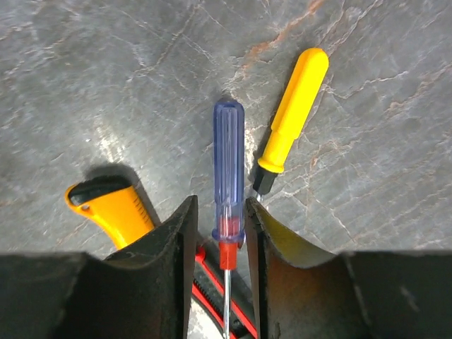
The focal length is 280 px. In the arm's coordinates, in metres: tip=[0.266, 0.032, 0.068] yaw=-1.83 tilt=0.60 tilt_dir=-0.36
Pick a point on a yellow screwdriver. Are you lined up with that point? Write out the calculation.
Yellow screwdriver: at (293, 116)
Spot straight below the gripper: (217, 182)
Gap right in the picture ≈ 0.050 m
Gap up in the picture ≈ 0.042 m
Picture right, in the arm's axes = (cos(yaw), sin(yaw)) = (cos(-1.83), sin(-1.83)) = (-0.256, -0.967)
Picture up, in the arm's axes = (-sin(yaw), cos(yaw)) = (0.967, -0.256)
Move = gap right × picture right + gap up × picture up = 0.050 × (-0.256, -0.967) + 0.042 × (0.967, -0.256) = (0.028, -0.059) m
Target = tip + move = (0.266, 0.032) + (0.028, -0.059) = (0.294, -0.027) m
Length of the move = √(0.028² + (-0.059)²) = 0.065 m
Lined up (within 0.02 m)? 0.065 ≥ 0.02, so no
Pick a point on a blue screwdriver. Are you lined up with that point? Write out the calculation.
Blue screwdriver: at (229, 148)
Spot straight below the gripper: (217, 182)
Gap right in the picture ≈ 0.007 m
Gap up in the picture ≈ 0.023 m
Picture right, in the arm's axes = (cos(yaw), sin(yaw)) = (cos(-1.83), sin(-1.83)) = (-0.256, -0.967)
Picture up, in the arm's axes = (-sin(yaw), cos(yaw)) = (0.967, -0.256)
Move = gap right × picture right + gap up × picture up = 0.007 × (-0.256, -0.967) + 0.023 × (0.967, -0.256) = (0.020, -0.013) m
Target = tip + move = (0.266, 0.032) + (0.020, -0.013) = (0.286, 0.019) m
Length of the move = √(0.020² + (-0.013)²) = 0.024 m
Lined up (within 0.02 m)? 0.024 ≥ 0.02, so no
